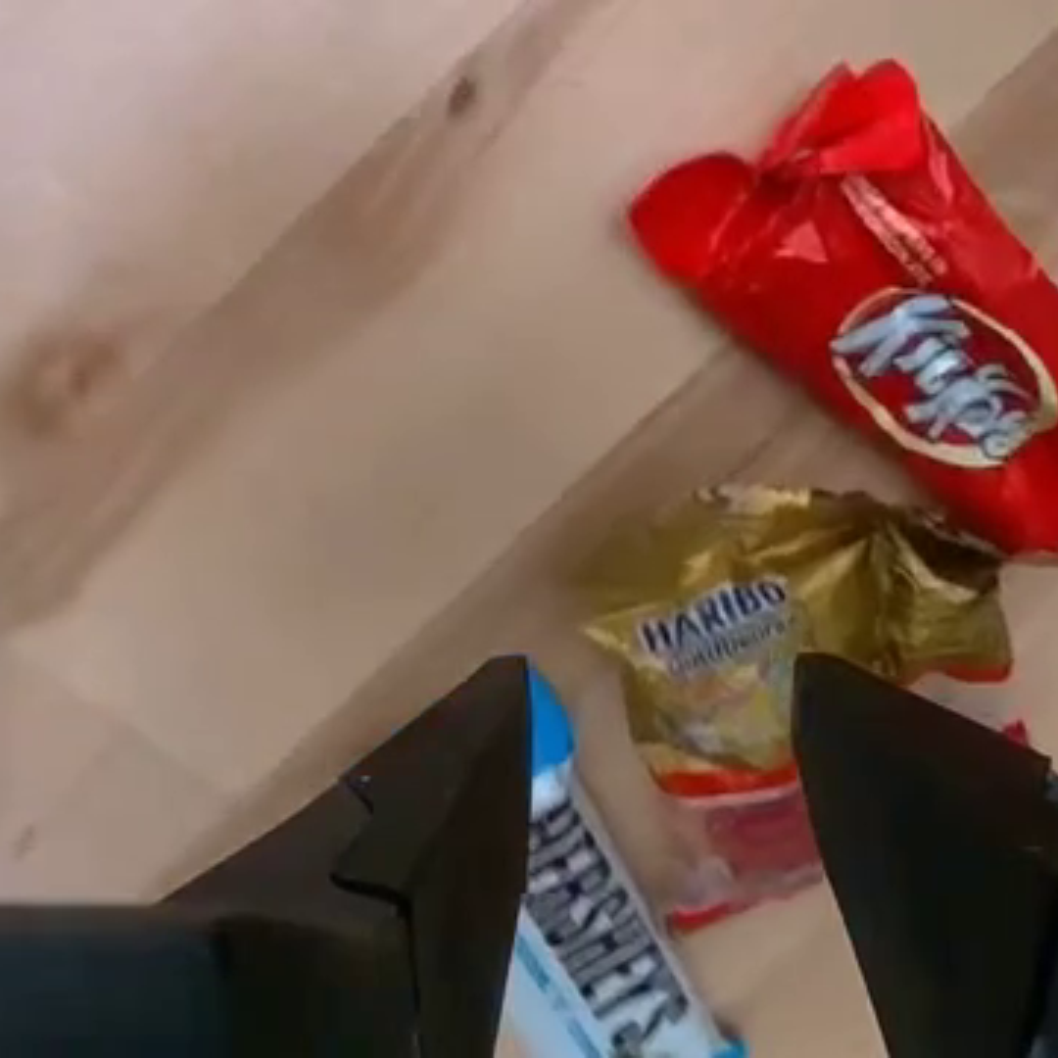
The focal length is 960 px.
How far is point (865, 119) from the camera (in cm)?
11.5
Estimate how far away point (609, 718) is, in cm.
15.2
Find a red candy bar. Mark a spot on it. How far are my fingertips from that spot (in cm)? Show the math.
Where the fingertips would meet: at (657, 704), depth ≈ 11.0 cm
Red candy bar: at (839, 245), depth ≈ 12.1 cm
Ahead = object depth - fingertip depth = 12.1 - 11.0 = 1.1 cm
Right of the fingertips ≈ 2.4 cm
Down from the fingertips ≈ -5.6 cm
Distance = √(ahead² + right² + down²) = √(1.1² + 2.4² + (-5.6)²) = 6.2 cm
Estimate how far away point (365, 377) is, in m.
0.124
